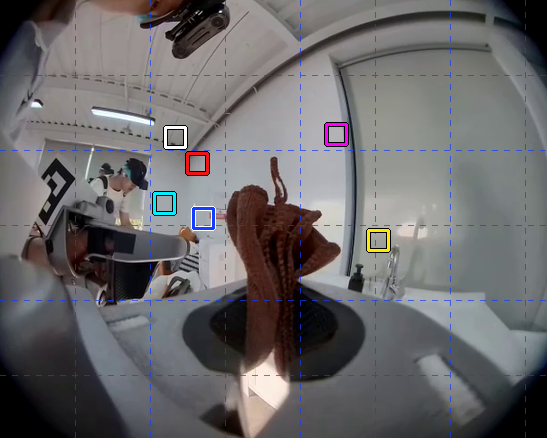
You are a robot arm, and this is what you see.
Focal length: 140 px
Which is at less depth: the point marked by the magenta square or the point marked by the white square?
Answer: point marked by the magenta square
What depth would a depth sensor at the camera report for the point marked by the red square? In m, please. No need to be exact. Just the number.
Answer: 2.8
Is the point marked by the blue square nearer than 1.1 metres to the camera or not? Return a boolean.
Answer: false
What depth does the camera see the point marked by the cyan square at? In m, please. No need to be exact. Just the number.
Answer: 3.0
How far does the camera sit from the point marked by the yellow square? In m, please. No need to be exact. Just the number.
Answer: 0.7
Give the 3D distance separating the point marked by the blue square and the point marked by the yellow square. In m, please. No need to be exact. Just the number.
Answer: 2.4
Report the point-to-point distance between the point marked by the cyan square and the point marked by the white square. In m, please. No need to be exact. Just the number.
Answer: 1.7
